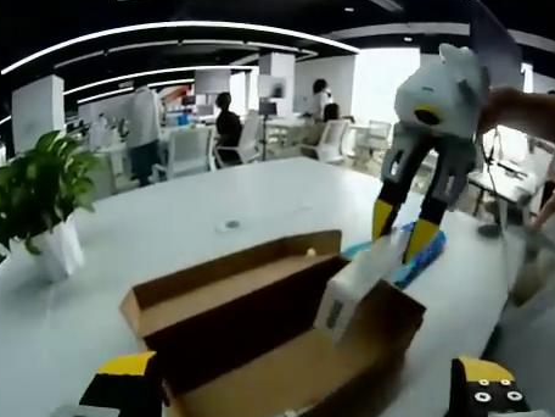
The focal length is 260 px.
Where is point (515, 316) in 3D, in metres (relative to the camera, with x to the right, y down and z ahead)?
(0.399, 0.170, 0.263)

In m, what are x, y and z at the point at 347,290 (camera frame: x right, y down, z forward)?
(0.053, 0.062, 0.183)

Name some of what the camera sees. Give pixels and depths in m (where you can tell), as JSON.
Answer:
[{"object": "potted plant", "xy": [33, 188]}, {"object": "white table", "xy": [51, 309]}, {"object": "brown cardboard shoe box", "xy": [270, 345], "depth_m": 0.313}]

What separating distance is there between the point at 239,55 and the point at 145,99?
4.743 meters

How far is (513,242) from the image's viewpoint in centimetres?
54.7

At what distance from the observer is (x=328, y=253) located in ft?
1.297

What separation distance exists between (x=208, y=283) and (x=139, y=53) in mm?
6169

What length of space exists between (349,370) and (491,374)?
253 mm

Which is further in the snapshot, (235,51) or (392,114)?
(235,51)

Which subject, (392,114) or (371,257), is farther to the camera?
(392,114)

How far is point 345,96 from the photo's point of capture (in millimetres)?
5224

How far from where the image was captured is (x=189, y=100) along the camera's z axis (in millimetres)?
6379

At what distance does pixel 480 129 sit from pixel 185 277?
0.460m

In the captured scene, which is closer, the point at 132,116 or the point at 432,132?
the point at 432,132

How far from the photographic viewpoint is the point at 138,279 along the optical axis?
450 mm

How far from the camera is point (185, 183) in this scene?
1.019 m

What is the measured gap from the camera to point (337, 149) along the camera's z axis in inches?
119.51

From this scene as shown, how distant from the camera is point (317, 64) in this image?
563.4 centimetres
